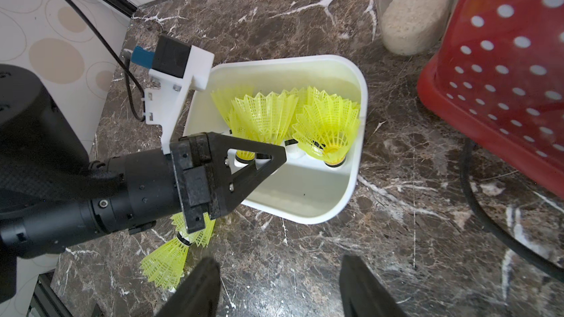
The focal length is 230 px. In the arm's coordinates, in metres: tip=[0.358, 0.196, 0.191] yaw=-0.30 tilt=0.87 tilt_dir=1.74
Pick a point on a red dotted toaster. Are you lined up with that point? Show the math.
Red dotted toaster: pixel (534, 79)
Going straight down, the gripper lands at: (359, 234)
Offset right in the picture ≈ 0.115 m
Offset up in the picture ≈ 0.082 m
Picture right, in the arm's axes = (cos(yaw), sin(yaw)) = (cos(-0.30), sin(-0.30)) = (0.955, -0.296)
Picture up, in the arm's axes = (-sin(yaw), cos(yaw)) = (0.296, 0.955)
Move = offset right · picture right + offset up · picture up = 0.115 · (0.955, -0.296) + 0.082 · (0.296, 0.955) = (0.134, 0.044) m
Goal = tip + move = (0.358, 0.196) + (0.134, 0.044) = (0.492, 0.240) m
Distance to move = √(0.134² + 0.044²) = 0.141 m
Lined up (within 0.02 m)? 0.141 ≥ 0.02, so no
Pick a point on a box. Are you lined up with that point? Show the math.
Box: pixel (341, 204)
Going straight down, the gripper lands at: (359, 234)
Offset right in the picture ≈ 0.000 m
Offset up in the picture ≈ 0.028 m
Picture right, in the arm's axes = (cos(yaw), sin(yaw)) = (cos(-0.30), sin(-0.30)) = (0.955, -0.296)
Picture up, in the arm's axes = (-sin(yaw), cos(yaw)) = (0.296, 0.955)
Move = offset right · picture right + offset up · picture up = 0.000 · (0.955, -0.296) + 0.028 · (0.296, 0.955) = (0.008, 0.027) m
Goal = tip + move = (0.358, 0.196) + (0.008, 0.027) = (0.366, 0.223) m
Distance to move = √(0.008² + 0.027²) = 0.028 m
Lined up (within 0.02 m)? 0.028 ≥ 0.02, so no
